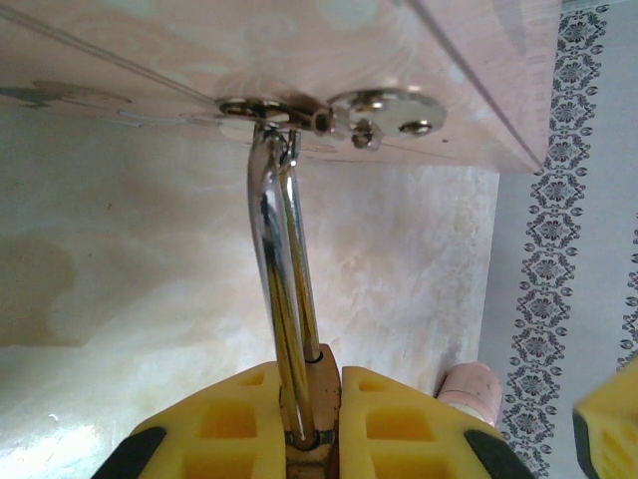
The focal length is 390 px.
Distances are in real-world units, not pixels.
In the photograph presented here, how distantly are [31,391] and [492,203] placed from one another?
559 mm

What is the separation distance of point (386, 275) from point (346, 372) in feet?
0.565

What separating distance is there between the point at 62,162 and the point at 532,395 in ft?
2.249

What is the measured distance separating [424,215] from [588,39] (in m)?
0.510

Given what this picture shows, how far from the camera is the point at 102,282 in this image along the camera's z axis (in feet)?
0.326

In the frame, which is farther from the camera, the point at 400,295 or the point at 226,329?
the point at 400,295

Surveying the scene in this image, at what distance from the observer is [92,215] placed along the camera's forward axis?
9.6 cm

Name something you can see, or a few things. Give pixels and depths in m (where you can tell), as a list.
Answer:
- hasp [329,115]
- brass padlock [321,399]: 0.075 m

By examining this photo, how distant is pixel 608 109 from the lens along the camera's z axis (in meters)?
0.560

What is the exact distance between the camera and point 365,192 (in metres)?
0.215

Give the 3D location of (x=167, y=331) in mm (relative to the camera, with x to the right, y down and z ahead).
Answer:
(-43, 27, 118)

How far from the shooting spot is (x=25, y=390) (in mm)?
87

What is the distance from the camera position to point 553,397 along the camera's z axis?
577 mm

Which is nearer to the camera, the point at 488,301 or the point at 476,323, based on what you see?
the point at 476,323

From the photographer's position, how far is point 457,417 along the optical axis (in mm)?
68

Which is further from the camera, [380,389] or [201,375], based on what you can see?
[201,375]

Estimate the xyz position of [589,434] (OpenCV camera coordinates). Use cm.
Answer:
(7.7, 5.3, 10.8)

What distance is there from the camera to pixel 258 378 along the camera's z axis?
8.3 cm
